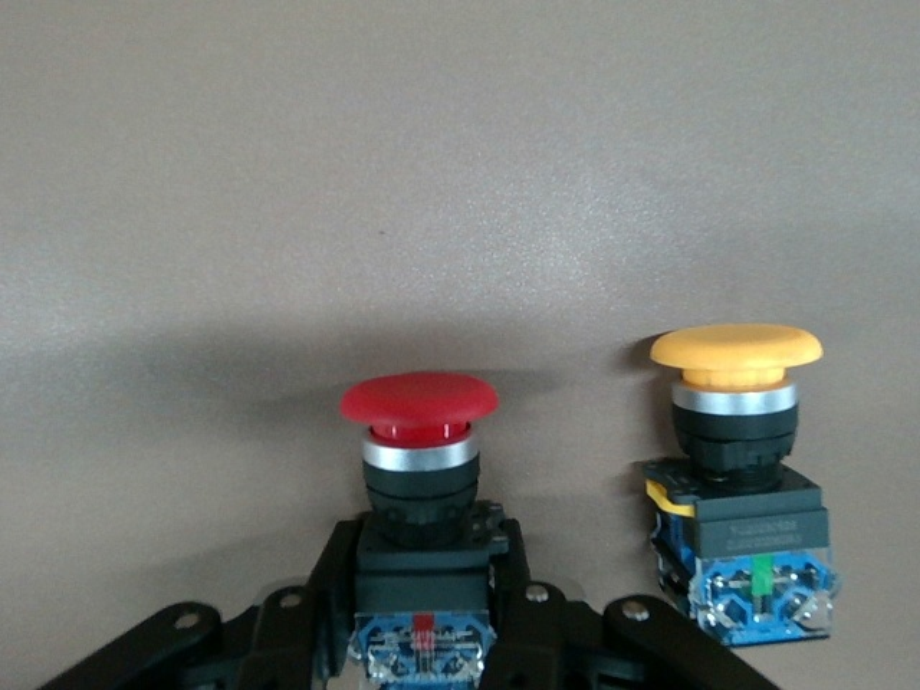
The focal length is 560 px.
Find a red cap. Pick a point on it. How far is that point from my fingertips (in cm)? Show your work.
Where the fingertips would meet: pixel (426, 549), depth ≈ 16.4 cm
Red cap: pixel (420, 408), depth ≈ 12.5 cm
Forward = object depth - fingertip depth = 12.5 - 16.4 = -3.9 cm
Right of the fingertips ≈ 0.1 cm
Down from the fingertips ≈ -4.6 cm
Straight-line distance = sqrt(forward^2 + right^2 + down^2) = sqrt((-3.9)^2 + 0.1^2 + (-4.6)^2) = 6.0 cm
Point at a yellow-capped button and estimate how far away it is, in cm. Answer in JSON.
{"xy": [729, 355], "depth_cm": 12.9}
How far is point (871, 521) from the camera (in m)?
0.162
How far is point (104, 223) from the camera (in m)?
0.147
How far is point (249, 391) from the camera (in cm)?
15.2
